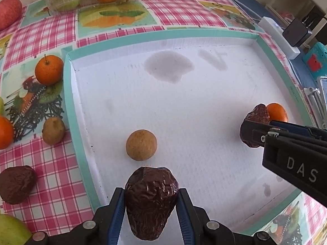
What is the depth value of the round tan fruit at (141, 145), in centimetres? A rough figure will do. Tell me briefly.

Around 14cm.

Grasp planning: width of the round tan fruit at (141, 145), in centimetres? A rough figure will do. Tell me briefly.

It's about 3cm across.

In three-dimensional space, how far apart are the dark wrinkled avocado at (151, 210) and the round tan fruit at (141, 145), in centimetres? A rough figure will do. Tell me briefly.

Approximately 5cm.

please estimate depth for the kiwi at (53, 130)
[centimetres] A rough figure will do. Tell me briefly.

Maybe 14cm.

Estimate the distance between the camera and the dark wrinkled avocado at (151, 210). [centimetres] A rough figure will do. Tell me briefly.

The camera is 11cm from the dark wrinkled avocado at (151, 210).

